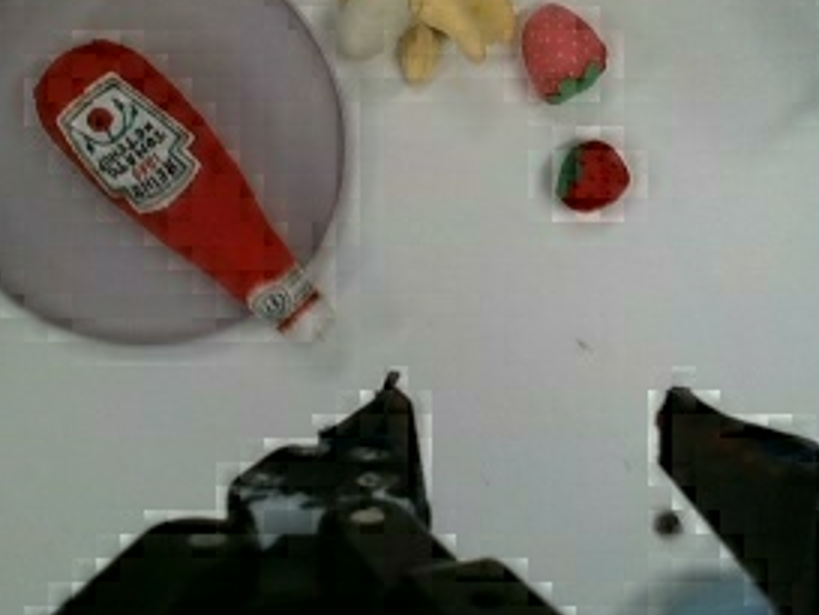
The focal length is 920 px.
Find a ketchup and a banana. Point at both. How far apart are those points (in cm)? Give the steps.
Ketchup: at (175, 181), depth: about 49.5 cm
Banana: at (433, 1), depth: about 52.4 cm
Difference in the image plane: about 17.5 cm
Depth difference = 52.4 - 49.5 = 2.9 cm
Total distance = sqrt(difference in the image plane^2 + depth difference^2) = sqrt(17.5^2 + 2.9^2) = 17.7 cm
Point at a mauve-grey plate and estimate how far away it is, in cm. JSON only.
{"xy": [13, 76], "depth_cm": 50.5}
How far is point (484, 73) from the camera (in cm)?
55.9
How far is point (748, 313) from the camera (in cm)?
57.2
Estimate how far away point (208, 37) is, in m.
0.519
